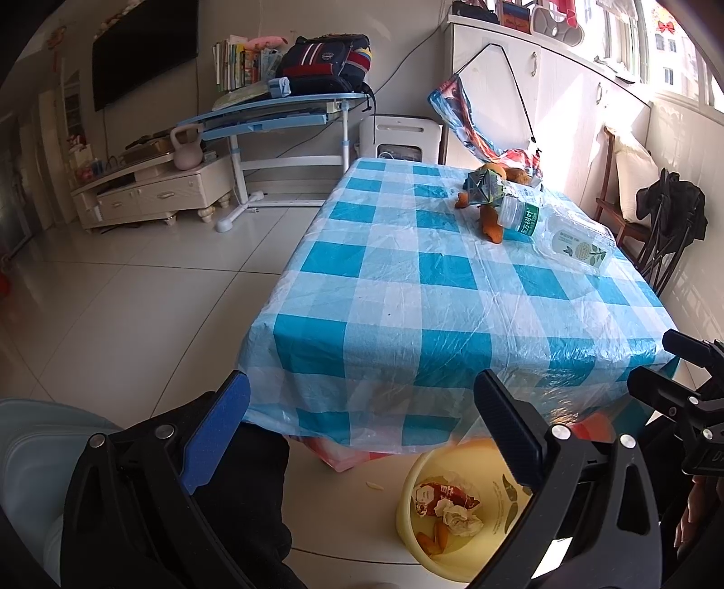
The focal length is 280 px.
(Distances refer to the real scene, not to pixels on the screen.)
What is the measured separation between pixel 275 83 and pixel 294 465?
1162 millimetres

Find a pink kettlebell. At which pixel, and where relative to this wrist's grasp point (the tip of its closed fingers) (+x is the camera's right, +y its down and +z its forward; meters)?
(187, 147), offset (-0.903, -0.797, 0.968)

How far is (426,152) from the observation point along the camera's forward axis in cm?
111.4

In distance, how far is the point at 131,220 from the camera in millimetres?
1356

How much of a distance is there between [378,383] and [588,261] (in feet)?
0.958

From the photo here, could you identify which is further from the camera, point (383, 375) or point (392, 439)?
point (392, 439)

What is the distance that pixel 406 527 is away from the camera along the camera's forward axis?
0.218 metres

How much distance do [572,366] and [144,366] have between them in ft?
3.279

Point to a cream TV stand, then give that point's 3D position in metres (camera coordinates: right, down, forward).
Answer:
(154, 193), at (-1.204, -0.591, 1.223)

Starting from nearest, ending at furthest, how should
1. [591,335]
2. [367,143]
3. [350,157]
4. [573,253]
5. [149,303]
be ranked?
[591,335] → [573,253] → [149,303] → [367,143] → [350,157]

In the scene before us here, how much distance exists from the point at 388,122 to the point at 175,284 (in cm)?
113.2

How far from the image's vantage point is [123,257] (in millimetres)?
1146

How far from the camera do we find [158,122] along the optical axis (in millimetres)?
1268

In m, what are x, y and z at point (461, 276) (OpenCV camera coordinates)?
(0.099, -0.017, 0.260)

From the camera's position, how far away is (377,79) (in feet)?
3.611

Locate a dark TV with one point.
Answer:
(145,50)

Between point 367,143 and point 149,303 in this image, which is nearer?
point 149,303

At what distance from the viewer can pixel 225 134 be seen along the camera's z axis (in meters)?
0.932

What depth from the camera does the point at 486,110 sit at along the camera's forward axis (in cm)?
92.5

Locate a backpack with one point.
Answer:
[326, 59]

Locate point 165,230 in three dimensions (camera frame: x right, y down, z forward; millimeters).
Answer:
(-1157, -380, 1328)
